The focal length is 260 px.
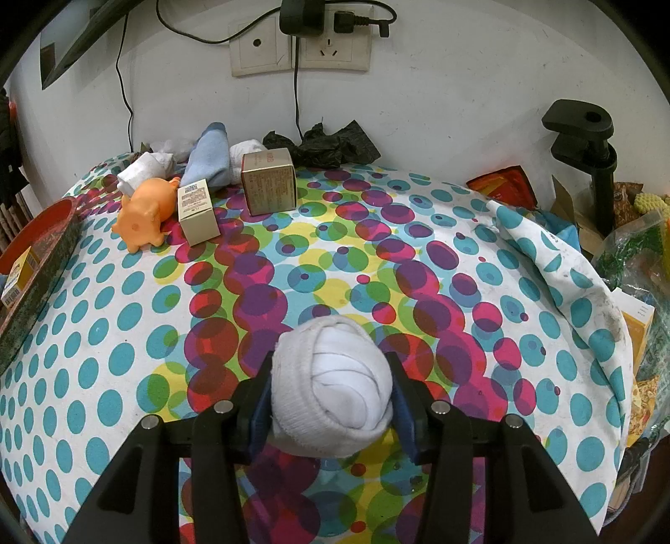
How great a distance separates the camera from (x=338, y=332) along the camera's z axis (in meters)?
0.095

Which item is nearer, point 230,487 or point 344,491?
point 230,487

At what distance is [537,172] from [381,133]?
0.649 ft

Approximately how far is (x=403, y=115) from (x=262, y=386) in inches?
11.28

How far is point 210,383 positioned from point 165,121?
1.407 feet

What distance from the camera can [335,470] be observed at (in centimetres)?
9.4

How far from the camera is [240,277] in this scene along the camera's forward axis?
6.60 inches

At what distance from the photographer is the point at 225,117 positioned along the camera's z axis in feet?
0.919

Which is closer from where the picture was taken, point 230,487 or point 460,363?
point 230,487

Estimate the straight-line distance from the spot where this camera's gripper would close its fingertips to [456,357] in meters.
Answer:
0.070

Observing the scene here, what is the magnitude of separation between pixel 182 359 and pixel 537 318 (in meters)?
0.241

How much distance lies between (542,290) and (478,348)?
0.326 feet

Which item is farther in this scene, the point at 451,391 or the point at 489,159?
the point at 489,159

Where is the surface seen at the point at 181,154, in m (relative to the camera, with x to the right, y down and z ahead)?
(-0.226, -0.204, 0.303)

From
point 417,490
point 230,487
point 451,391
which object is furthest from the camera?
point 451,391

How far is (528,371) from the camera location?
12.0 cm

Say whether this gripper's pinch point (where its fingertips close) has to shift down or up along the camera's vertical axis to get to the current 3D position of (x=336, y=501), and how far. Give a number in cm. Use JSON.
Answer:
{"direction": "down", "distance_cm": 5.7}

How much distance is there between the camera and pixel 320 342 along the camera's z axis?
9.1 centimetres

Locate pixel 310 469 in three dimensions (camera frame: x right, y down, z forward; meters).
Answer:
(-0.009, 0.081, 0.095)

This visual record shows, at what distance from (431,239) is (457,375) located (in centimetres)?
11.3

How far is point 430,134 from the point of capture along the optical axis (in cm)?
23.4

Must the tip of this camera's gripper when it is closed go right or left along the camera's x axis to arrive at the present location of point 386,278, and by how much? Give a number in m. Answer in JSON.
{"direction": "right", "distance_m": 0.036}

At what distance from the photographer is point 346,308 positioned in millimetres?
152

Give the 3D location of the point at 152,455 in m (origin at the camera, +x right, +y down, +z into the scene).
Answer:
(-0.049, 0.046, 0.046)

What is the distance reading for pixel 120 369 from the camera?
118mm

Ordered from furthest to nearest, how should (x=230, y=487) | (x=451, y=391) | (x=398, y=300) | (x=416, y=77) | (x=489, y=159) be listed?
(x=489, y=159) → (x=416, y=77) → (x=398, y=300) → (x=451, y=391) → (x=230, y=487)

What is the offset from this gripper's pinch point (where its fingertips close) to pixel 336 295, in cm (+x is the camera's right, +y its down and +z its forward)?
(0.3, -3.2, 2.9)
